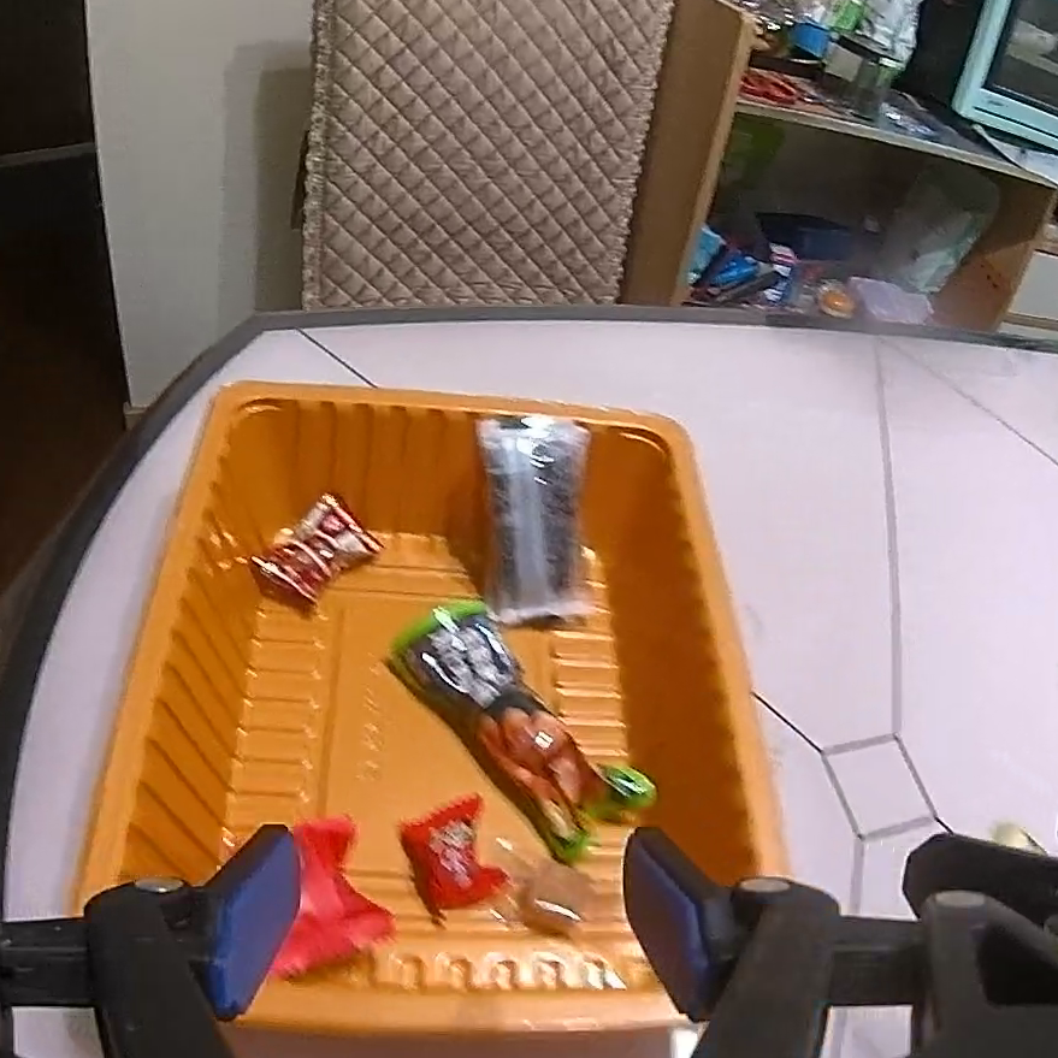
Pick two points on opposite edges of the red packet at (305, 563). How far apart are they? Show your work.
True size ≈ 4.8 cm
Endpoints: (276, 590), (354, 520)
Apparent size = √((354 − 276)² + (590 − 520)²) = 105 px
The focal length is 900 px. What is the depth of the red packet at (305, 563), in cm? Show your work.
Distance from the camera = focal length × true size / apparent size = 900 × 4.8 / 105 = 41.1 cm
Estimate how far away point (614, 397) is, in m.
0.527
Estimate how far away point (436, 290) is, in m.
1.157
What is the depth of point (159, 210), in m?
1.246
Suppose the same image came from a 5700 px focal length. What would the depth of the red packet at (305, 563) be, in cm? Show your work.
Distance from the camera = focal length × true size / apparent size = 5700 × 4.8 / 105 = 260.6 cm
